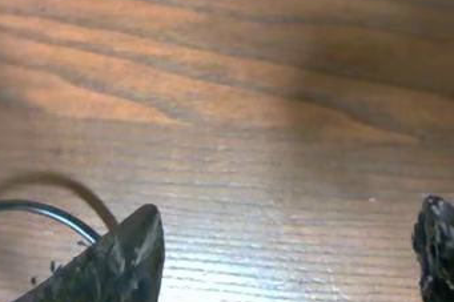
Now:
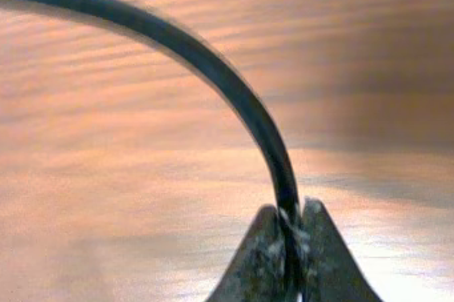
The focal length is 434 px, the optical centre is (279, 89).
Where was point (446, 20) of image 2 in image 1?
out of view
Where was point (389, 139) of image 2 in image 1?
[371, 76]
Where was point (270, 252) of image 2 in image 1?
on the gripper
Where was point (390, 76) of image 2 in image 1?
[380, 22]
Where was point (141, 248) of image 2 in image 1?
[116, 144]
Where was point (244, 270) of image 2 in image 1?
on the gripper
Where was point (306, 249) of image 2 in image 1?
on the gripper
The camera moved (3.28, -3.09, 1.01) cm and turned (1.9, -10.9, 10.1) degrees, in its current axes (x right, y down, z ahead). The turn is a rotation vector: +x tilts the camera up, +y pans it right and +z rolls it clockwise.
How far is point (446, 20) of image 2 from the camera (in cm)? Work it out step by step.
In image 1: out of view, so can't triangulate
Depth ~ 18.1 cm
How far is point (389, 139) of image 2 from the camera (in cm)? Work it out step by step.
In image 1: (371, 76)
Lens distortion: small
Corrected for the turn = (371, 76) rotated by (-1.9, 10.9, -10.1) degrees = (459, 66)
Shift in y = 66 - 139 = -73 px
Pixels from centre = 66 - 89 = -23 px
Depth = (focal length * move down - pixels from centre * move ahead) / shift = (434 * (-3.09) - (-23) * 1.01) / (-73) = (-1341.06 - (-23.23)) / (-73) = -1317.83 / (-73) = 18.1 cm
